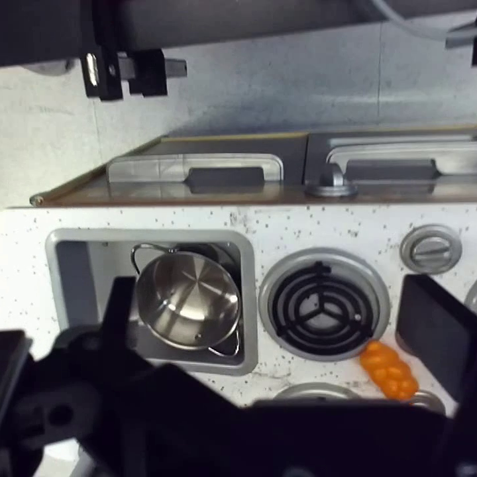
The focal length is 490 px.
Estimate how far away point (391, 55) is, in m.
0.918
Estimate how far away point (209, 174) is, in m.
0.632
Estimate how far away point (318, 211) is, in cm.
49.3
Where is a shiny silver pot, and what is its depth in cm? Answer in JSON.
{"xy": [186, 289], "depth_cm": 58.5}
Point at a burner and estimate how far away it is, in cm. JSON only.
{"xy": [324, 295], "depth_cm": 51.4}
